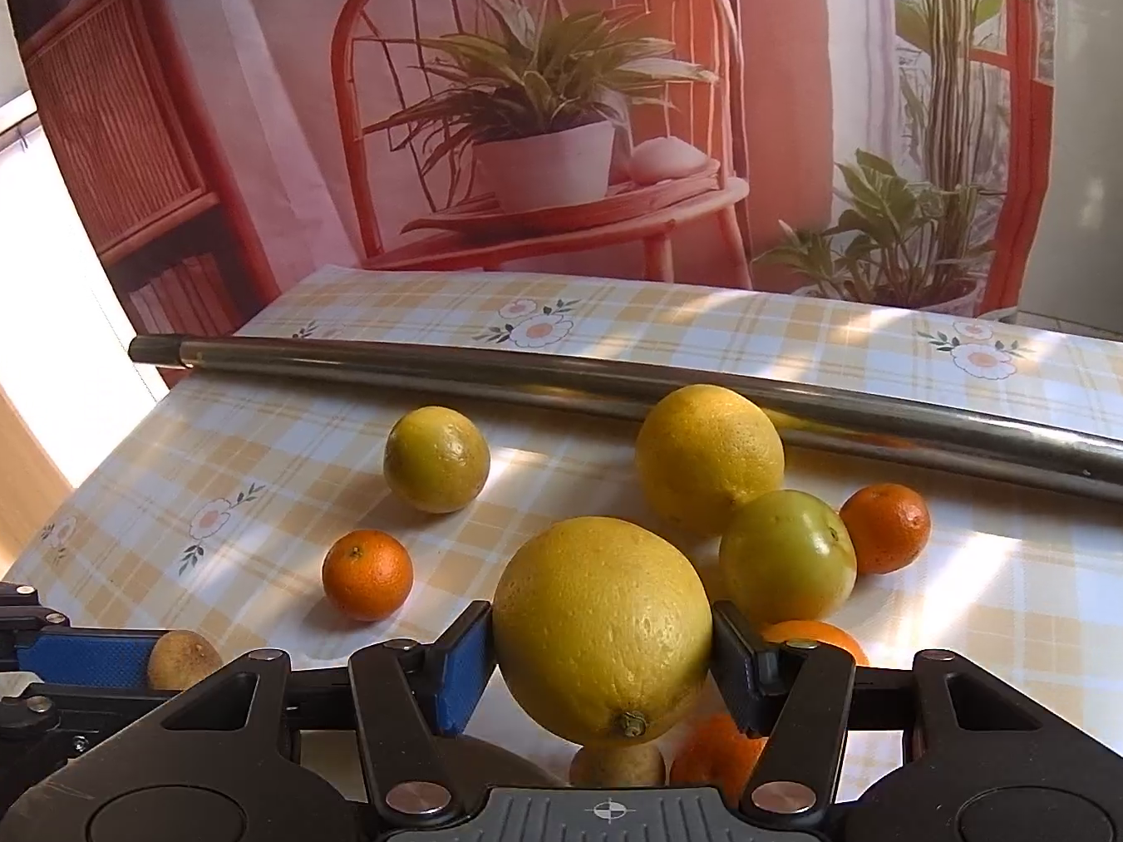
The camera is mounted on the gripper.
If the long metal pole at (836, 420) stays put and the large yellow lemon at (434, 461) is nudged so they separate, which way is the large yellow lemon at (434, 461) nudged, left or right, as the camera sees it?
left

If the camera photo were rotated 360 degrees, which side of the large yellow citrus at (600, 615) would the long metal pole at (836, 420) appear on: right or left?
right

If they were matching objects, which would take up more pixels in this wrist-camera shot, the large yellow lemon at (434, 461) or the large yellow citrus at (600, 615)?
the large yellow citrus

